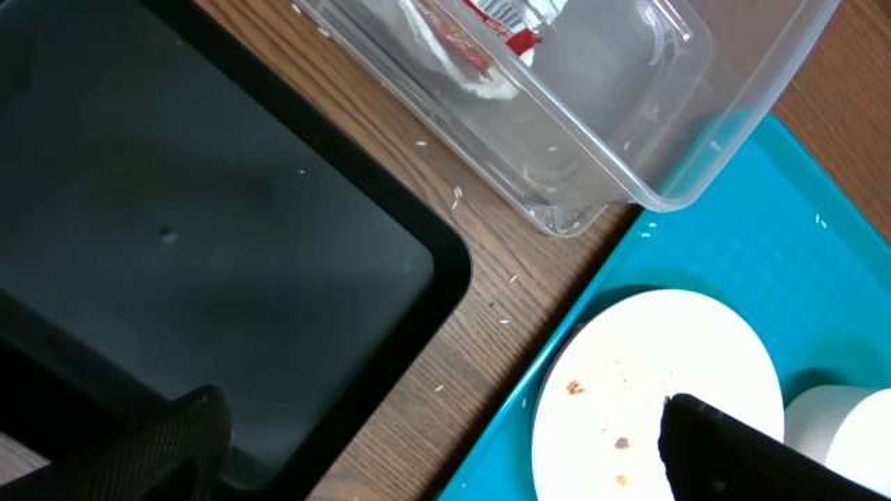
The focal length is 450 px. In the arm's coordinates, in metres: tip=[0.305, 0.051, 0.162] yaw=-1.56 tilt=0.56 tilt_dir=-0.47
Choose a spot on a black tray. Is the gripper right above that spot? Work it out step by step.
Black tray: pixel (227, 258)
Where the gripper would land: (362, 319)
Error right in the picture ≈ -0.071 m
Error up in the picture ≈ 0.034 m
Picture right, in the arm's axes = (cos(yaw), sin(yaw)) = (cos(-1.56), sin(-1.56)) = (0.011, -1.000)
Picture up, in the arm's axes = (-sin(yaw), cos(yaw)) = (1.000, 0.011)
Move = error right × picture right + error up × picture up = -0.071 × (0.011, -1.000) + 0.034 × (1.000, 0.011) = (0.033, 0.071) m
Goal = tip + move = (0.305, 0.051) + (0.033, 0.071) = (0.338, 0.122) m
Length of the move = √(0.033² + 0.071²) = 0.078 m
Lined up (within 0.02 m)? 0.078 ≥ 0.02, so no
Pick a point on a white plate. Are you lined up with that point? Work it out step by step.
White plate: pixel (670, 345)
Where the gripper would land: (362, 319)
Error right in the picture ≈ 0.202 m
Error up in the picture ≈ -0.021 m
Picture right, in the arm's axes = (cos(yaw), sin(yaw)) = (cos(-1.56), sin(-1.56)) = (0.011, -1.000)
Picture up, in the arm's axes = (-sin(yaw), cos(yaw)) = (1.000, 0.011)
Move = error right × picture right + error up × picture up = 0.202 × (0.011, -1.000) + (-0.021) × (1.000, 0.011) = (-0.019, -0.202) m
Goal = tip + move = (0.305, 0.051) + (-0.019, -0.202) = (0.286, -0.151) m
Length of the move = √((-0.019)² + (-0.202)²) = 0.203 m
Lined up (within 0.02 m)? 0.203 ≥ 0.02, so no
